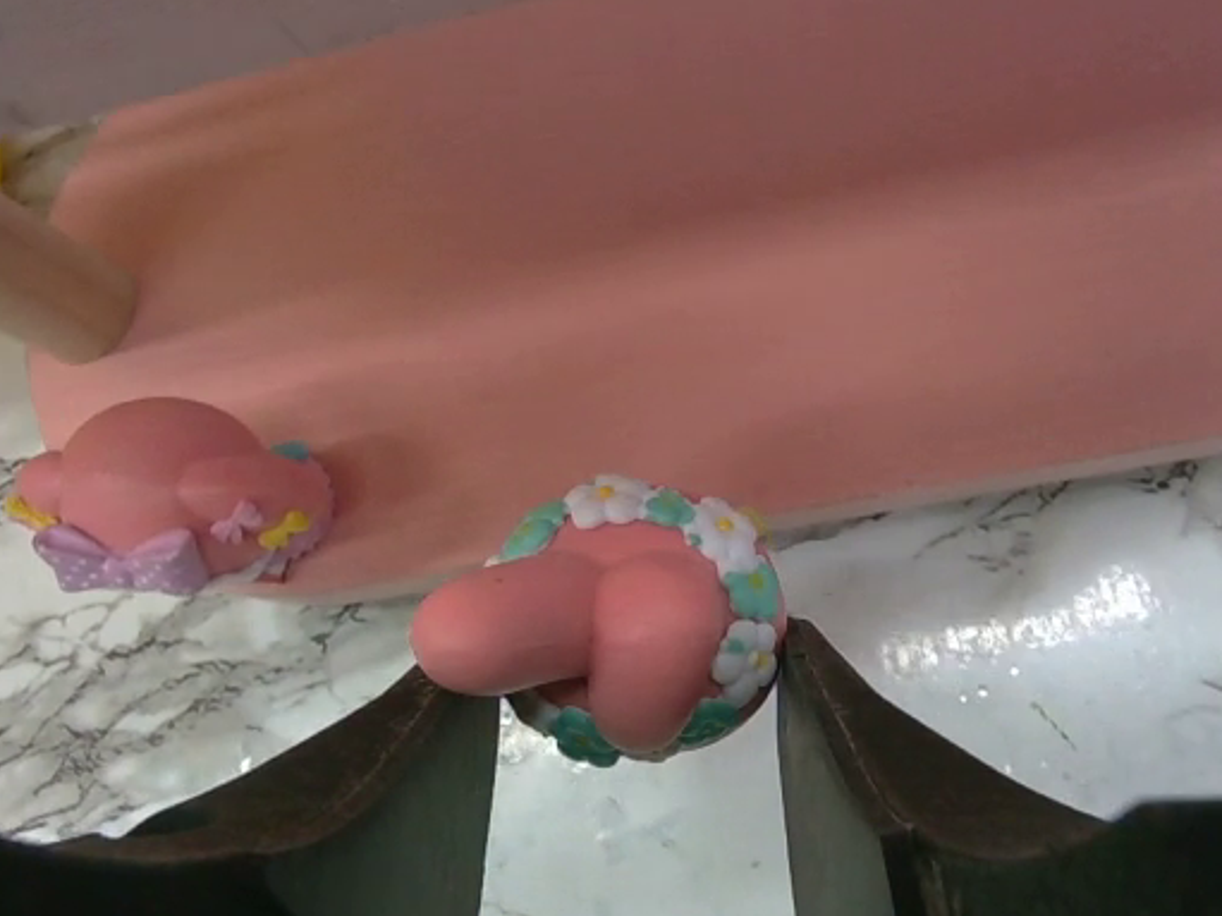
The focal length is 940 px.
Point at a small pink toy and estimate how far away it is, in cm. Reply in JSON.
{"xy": [163, 498], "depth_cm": 17.4}
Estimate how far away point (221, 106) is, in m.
0.261
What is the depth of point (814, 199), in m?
0.222
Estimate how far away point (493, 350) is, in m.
0.228
